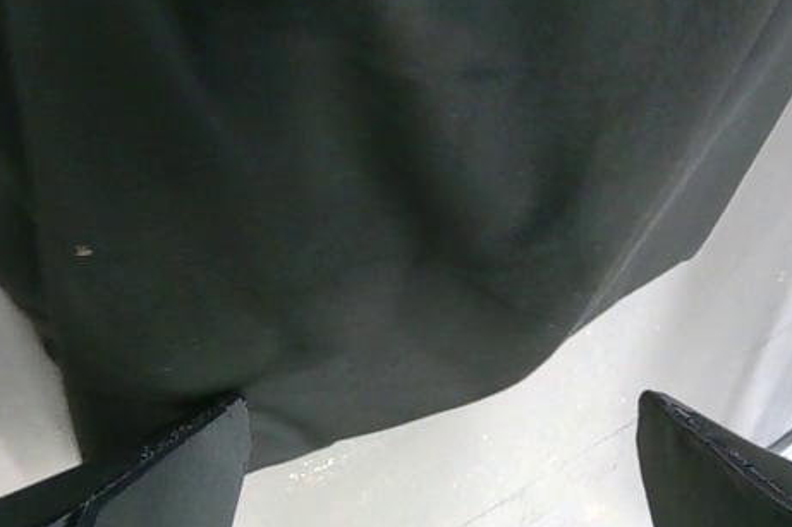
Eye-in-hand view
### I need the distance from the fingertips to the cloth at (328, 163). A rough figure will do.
64 mm

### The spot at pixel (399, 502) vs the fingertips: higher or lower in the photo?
lower

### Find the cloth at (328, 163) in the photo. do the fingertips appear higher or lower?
lower

